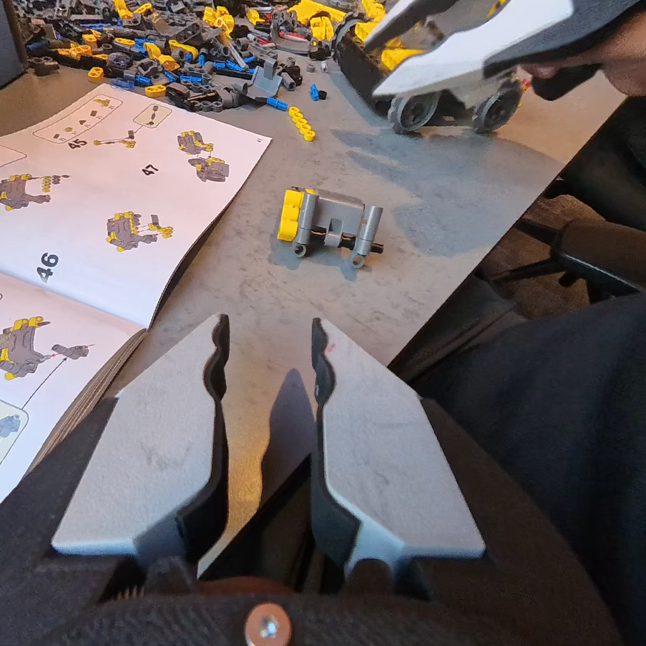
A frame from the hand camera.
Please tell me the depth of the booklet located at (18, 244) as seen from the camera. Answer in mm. 158
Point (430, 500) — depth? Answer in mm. 71
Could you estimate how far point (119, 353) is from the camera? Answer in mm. 140
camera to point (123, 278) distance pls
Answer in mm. 162
